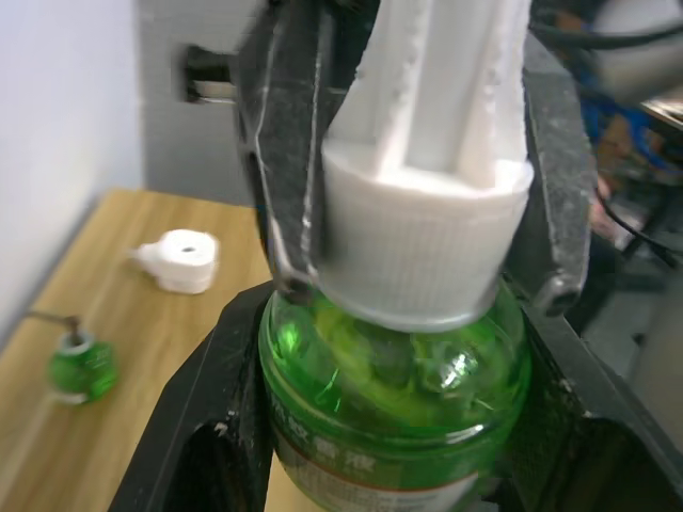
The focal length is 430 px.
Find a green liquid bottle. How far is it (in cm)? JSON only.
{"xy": [392, 420], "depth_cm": 5.6}
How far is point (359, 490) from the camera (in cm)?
6.0
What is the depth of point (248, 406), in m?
0.060
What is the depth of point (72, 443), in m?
0.299
